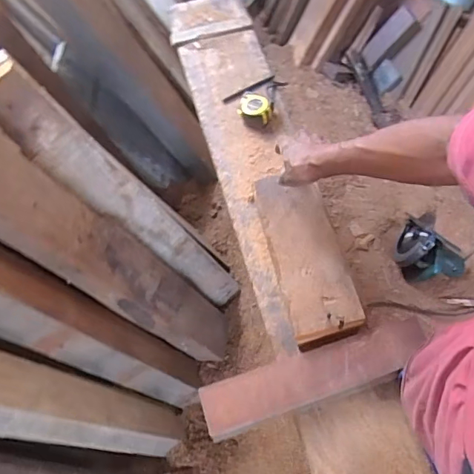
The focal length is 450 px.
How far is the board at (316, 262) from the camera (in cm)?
77.5
